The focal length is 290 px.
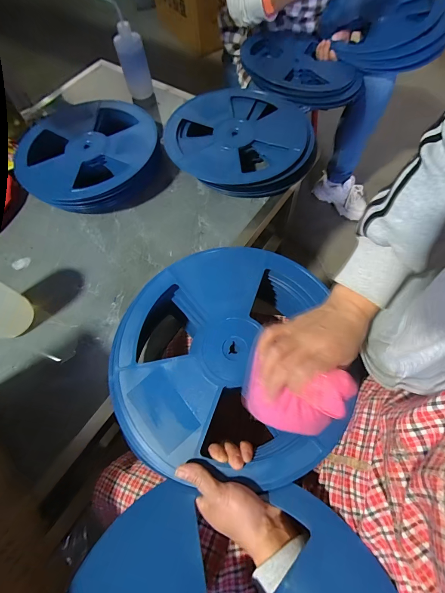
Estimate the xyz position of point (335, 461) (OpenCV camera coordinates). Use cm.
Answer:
(12.8, 18.6, 33.0)

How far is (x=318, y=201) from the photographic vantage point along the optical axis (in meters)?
1.284

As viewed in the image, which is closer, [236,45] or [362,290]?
[362,290]

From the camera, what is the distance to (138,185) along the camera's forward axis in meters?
0.666

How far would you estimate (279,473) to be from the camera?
1.102 ft

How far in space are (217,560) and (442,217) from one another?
16.93 inches

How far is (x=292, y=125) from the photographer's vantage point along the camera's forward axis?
69.1 centimetres

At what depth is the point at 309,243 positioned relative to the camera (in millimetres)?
1141

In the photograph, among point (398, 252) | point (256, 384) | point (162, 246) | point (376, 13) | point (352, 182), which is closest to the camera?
point (398, 252)

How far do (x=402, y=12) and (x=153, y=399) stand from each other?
4.032 ft

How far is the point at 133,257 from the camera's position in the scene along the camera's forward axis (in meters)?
0.627

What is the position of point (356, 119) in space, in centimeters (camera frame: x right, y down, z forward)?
(44.3, -58.7, 96.9)

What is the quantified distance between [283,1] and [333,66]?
21.2 centimetres

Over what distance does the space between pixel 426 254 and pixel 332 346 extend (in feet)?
0.438

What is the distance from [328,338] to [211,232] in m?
0.403

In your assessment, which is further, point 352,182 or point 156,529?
point 352,182

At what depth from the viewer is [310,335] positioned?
1.062 feet

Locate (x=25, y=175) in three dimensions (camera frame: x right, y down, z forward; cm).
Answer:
(-43.3, -26.7, 64.3)

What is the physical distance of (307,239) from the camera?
3.746ft

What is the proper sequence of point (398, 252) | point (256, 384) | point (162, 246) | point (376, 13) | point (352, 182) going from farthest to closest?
point (352, 182), point (376, 13), point (162, 246), point (256, 384), point (398, 252)

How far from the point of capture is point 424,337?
0.254m

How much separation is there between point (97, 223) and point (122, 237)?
7.5 cm

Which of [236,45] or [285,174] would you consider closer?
[285,174]
